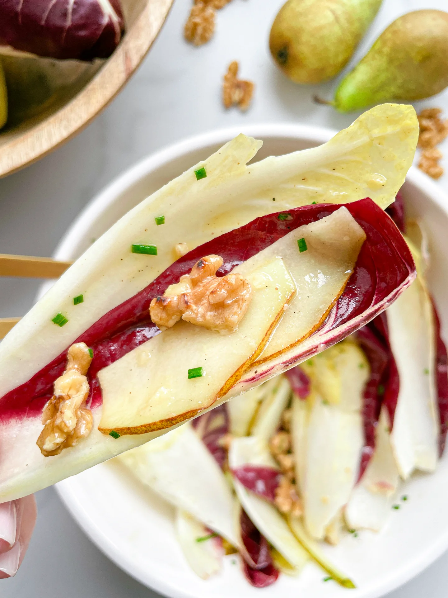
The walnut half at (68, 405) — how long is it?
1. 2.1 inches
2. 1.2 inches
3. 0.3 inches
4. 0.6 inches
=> 2
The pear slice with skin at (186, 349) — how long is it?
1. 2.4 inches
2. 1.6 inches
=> 1
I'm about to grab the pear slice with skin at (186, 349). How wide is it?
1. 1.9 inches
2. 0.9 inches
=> 2
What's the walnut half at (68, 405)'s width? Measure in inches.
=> 0.4 inches.
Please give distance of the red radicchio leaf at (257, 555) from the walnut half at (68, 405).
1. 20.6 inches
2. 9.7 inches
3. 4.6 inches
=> 3
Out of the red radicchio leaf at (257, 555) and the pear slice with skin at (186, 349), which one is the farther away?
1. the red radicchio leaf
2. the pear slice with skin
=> 1
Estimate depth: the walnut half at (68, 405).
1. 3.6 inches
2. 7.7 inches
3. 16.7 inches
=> 2
